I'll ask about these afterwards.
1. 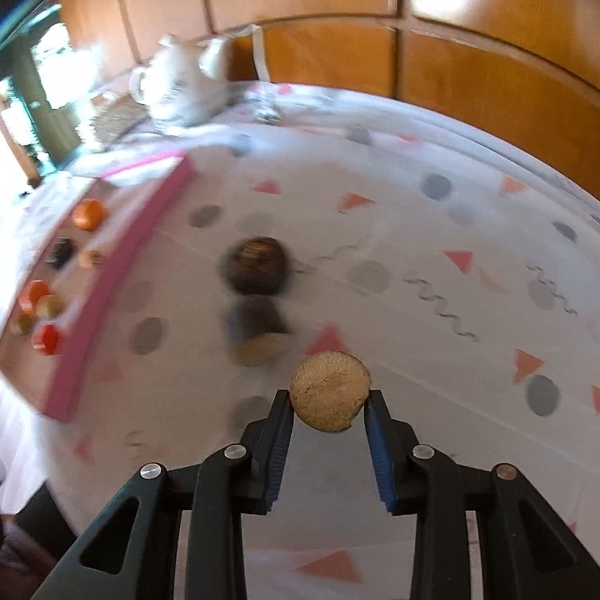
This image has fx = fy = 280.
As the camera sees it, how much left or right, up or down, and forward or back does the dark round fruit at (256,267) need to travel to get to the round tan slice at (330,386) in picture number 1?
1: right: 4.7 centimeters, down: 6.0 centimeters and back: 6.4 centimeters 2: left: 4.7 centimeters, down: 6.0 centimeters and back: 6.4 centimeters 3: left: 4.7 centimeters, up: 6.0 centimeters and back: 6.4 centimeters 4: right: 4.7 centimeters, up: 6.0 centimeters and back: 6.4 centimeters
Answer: 1: right: 4.7 centimeters, down: 6.0 centimeters and back: 6.4 centimeters
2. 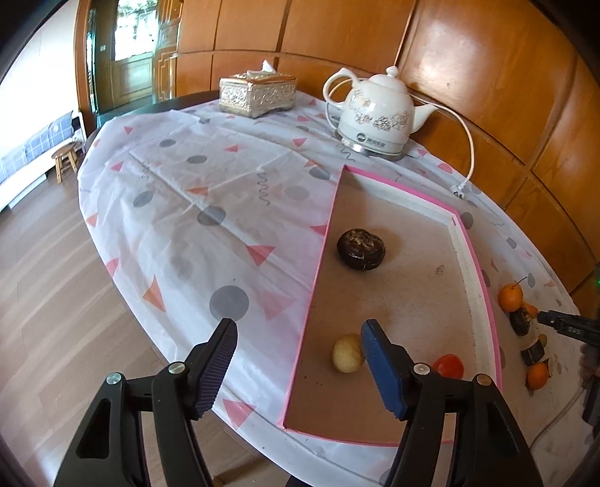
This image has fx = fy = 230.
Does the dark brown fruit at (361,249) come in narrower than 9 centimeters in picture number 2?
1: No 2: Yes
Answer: 2: Yes
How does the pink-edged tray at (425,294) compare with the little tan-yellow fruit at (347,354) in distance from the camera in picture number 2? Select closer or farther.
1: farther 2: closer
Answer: 1: farther
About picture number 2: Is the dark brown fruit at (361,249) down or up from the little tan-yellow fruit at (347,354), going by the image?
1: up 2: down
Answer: 1: up
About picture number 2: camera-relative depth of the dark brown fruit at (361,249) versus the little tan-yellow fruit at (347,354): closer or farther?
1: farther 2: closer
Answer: 1: farther
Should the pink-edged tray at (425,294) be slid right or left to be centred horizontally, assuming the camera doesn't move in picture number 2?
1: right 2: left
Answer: 2: left
